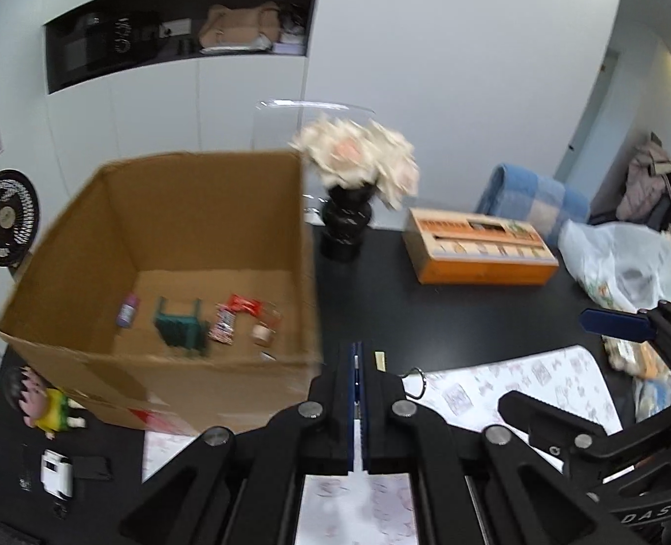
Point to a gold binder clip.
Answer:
[380,360]

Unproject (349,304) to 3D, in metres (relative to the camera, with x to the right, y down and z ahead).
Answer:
(0.021, 0.051, 0.478)

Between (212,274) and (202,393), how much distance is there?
0.998 feet

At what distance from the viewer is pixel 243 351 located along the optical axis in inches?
15.08

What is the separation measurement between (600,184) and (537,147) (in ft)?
4.90

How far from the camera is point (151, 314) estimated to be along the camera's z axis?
0.40m

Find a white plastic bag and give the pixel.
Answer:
(633, 265)

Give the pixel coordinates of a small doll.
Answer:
(45, 403)

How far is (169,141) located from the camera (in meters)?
1.06

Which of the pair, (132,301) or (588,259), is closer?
(132,301)

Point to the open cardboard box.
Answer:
(200, 211)

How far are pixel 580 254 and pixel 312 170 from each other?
0.68m

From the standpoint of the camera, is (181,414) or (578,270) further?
(578,270)

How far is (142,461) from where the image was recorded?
0.26m

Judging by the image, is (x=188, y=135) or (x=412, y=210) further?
(x=188, y=135)

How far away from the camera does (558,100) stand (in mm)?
1021

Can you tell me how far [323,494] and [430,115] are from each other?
4.316ft

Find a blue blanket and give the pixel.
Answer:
(530, 196)

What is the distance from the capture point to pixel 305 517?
0.26m

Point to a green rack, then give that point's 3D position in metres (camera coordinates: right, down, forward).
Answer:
(178,327), at (-0.193, 0.067, 0.332)

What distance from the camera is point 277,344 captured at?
39.9 cm

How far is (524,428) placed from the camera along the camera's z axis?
0.10 meters

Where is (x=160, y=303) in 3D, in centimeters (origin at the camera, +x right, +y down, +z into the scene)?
(-22.8, 4.0, 34.3)
